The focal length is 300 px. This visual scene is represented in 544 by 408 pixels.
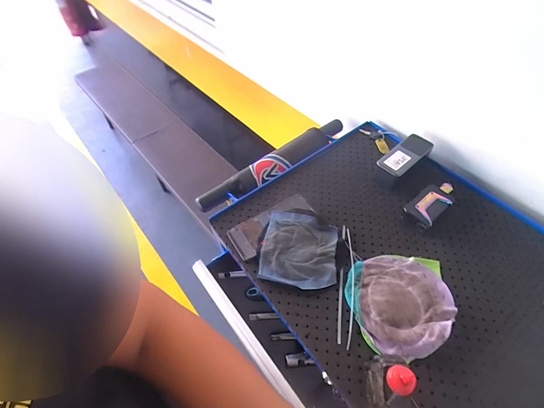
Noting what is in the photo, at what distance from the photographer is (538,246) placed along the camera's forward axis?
519 mm

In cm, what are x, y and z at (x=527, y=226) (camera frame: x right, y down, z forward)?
(46.4, 4.1, 54.1)

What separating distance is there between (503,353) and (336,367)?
0.791 feet

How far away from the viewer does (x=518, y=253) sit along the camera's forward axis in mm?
517

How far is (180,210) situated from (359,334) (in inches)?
70.63

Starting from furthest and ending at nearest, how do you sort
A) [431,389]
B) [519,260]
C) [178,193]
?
[178,193], [519,260], [431,389]

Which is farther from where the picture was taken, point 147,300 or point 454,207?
point 454,207

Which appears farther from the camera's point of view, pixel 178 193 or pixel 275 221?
pixel 178 193

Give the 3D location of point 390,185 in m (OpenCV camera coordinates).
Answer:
(0.242, -0.037, 0.607)

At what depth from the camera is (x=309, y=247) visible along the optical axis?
532 millimetres

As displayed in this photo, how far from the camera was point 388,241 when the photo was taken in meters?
0.542

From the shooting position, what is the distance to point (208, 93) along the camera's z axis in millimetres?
1802

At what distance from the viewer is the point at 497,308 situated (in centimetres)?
46.4

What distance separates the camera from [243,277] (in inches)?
23.89

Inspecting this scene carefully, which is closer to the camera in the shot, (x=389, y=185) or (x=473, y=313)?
(x=473, y=313)

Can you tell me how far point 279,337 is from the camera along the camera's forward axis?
530 mm

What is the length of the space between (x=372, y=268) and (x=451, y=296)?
0.409ft

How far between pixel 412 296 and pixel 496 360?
0.439ft

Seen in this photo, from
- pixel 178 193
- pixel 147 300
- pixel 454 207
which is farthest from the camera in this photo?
pixel 178 193

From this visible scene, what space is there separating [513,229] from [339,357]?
15.75 inches

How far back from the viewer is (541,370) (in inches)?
16.22

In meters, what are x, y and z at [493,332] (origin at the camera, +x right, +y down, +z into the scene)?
(0.331, 0.191, 0.445)

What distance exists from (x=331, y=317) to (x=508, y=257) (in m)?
0.327
